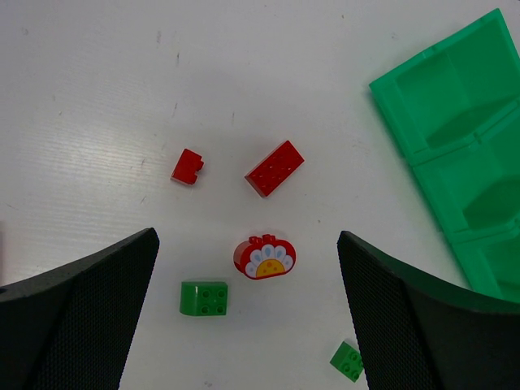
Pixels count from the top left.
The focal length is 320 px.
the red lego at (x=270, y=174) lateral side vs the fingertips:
right
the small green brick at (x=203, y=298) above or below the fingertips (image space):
below
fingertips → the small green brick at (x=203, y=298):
20.5 centimeters
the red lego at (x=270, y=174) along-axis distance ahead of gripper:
16.3 centimeters
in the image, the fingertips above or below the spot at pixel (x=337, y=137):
below
